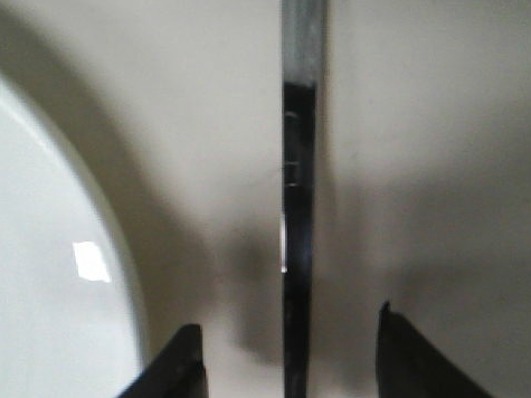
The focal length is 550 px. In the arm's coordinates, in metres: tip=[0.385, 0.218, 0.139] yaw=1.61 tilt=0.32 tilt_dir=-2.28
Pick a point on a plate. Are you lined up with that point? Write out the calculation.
Plate: at (35, 318)
Where the gripper would land: (314, 326)
Error right in the picture ≈ -0.076 m
Error up in the picture ≈ -0.001 m
Picture right, in the arm's axes = (cos(yaw), sin(yaw)) = (cos(1.61), sin(1.61)) = (-0.039, 0.999)
Picture up, in the arm's axes = (-sin(yaw), cos(yaw)) = (-0.999, -0.039)
Move = error right × picture right + error up × picture up = -0.076 × (-0.039, 0.999) + (-0.001) × (-0.999, -0.039) = (0.004, -0.076) m
Goal = tip + move = (0.385, 0.218) + (0.004, -0.076) = (0.389, 0.142) m
Length of the move = √(0.004² + (-0.076)²) = 0.076 m
Lined up (within 0.02 m)? 0.076 ≥ 0.02, so no
